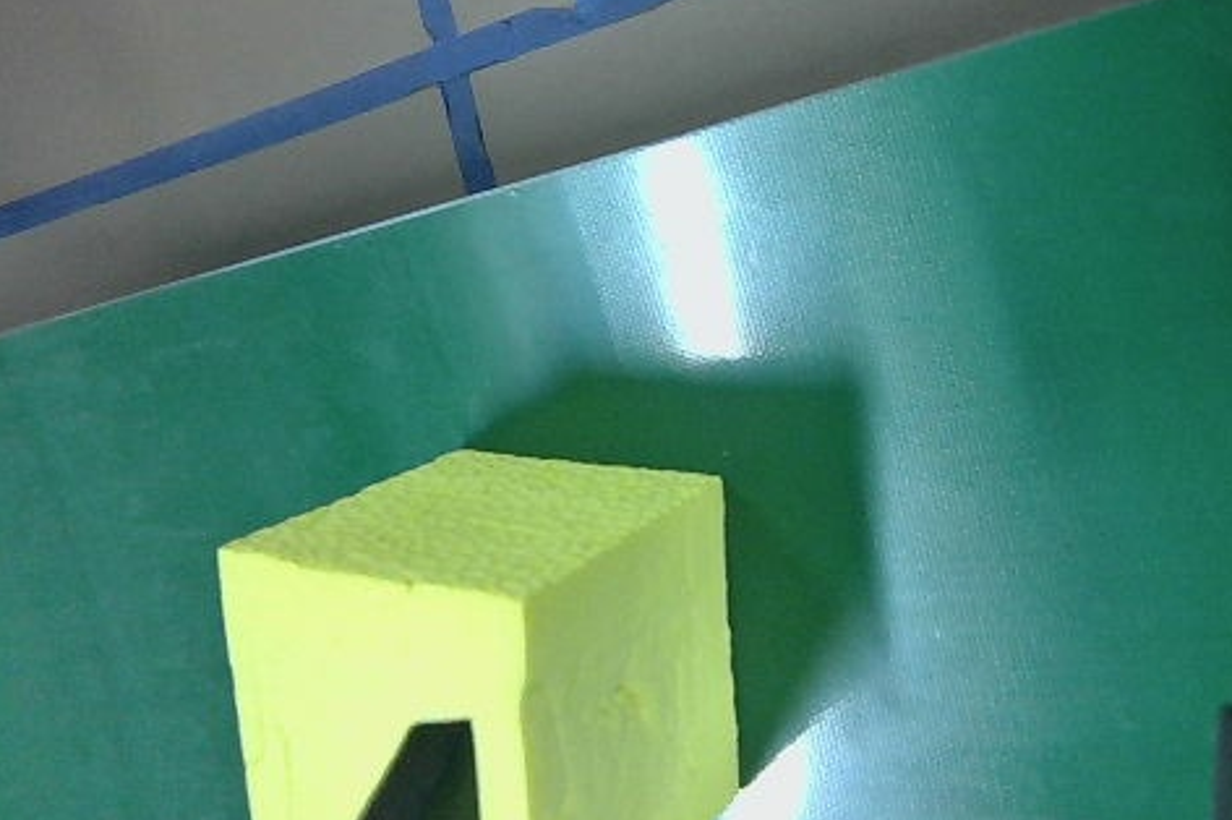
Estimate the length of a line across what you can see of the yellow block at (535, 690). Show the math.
True span: about 8.6 cm
Edge pixels: (236, 708), (731, 679)
Apparent span = sqrt((731 - 236)^2 + (708 - 679)^2) = 496 px
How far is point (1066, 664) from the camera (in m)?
0.197
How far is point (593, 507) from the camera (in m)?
0.210
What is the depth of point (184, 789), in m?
0.300
